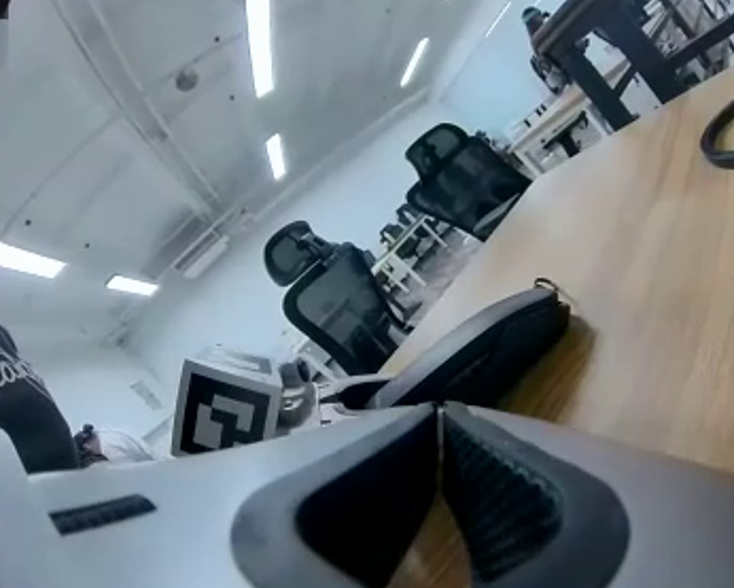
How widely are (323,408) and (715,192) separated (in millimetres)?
343

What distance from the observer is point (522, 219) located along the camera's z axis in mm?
523

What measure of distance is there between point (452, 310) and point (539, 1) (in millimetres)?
5570

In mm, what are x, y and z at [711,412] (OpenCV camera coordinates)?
(146, 62, 89)

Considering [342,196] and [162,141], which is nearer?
[162,141]

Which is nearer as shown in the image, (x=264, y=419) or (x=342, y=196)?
(x=264, y=419)

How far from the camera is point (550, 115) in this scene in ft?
4.26

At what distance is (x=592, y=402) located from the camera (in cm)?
15.8

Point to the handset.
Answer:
(478,342)

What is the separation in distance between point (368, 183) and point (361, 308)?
441.0 centimetres

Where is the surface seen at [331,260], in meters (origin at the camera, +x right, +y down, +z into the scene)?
(-0.131, -0.123, 1.201)

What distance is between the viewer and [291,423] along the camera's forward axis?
0.672 feet

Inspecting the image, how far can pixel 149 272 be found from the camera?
4.76 m

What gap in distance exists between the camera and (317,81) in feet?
14.21

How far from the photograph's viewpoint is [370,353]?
1.21m

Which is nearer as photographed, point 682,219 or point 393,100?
point 682,219

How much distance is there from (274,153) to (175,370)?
142.08 inches

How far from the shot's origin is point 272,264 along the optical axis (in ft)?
3.78
